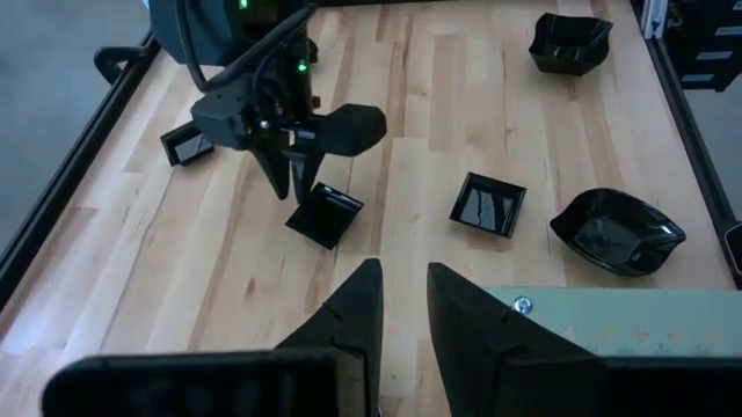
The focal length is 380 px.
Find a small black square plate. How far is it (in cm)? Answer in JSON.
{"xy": [490, 198], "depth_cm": 38.7}
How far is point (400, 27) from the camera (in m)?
0.564
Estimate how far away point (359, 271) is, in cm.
9.7
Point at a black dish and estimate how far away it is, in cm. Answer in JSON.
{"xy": [615, 229], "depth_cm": 34.2}
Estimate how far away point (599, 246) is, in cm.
33.3
